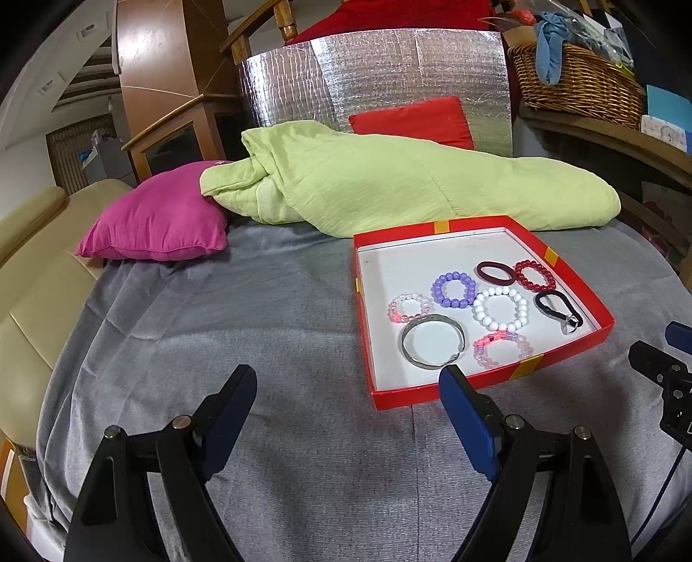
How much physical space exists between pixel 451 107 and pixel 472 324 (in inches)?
33.95

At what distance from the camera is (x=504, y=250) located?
0.336 m

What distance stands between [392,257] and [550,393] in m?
0.274

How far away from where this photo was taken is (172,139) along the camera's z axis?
68.1 cm

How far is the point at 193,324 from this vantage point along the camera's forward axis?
35.0 cm

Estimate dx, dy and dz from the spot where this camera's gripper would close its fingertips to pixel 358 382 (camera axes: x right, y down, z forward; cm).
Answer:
(1.2, 4.3, 10.1)

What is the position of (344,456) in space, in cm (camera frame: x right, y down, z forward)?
(-0.1, 12.3, 17.8)

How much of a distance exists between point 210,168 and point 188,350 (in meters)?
0.359

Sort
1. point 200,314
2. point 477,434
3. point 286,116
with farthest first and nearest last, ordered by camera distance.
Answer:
point 286,116 > point 200,314 > point 477,434

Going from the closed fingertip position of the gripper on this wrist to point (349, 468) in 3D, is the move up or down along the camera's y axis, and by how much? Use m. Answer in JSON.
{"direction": "down", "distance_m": 0.095}

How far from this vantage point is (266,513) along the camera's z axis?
0.145 meters

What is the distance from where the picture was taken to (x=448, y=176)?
38.2 centimetres

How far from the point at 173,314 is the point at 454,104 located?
3.401 ft

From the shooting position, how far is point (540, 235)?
0.359m

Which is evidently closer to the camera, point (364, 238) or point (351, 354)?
point (351, 354)

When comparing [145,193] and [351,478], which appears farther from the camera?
[145,193]

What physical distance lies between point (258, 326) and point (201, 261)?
31.6 centimetres

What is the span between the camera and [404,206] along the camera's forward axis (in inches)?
16.10

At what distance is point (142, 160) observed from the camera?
71.1cm

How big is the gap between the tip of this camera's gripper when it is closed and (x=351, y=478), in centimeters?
10.5

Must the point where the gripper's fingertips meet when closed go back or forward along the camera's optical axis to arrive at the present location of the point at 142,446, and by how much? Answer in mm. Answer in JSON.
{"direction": "back", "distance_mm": 76}

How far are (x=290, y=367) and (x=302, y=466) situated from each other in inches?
4.21

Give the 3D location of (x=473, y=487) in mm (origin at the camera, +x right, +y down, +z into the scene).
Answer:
(91, 135, 135)

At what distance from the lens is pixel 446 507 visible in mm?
130

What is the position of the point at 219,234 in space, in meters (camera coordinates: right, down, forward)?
(-0.244, -0.120, 0.464)

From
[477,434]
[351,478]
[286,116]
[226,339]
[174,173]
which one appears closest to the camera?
[477,434]

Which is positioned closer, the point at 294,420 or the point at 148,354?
the point at 294,420
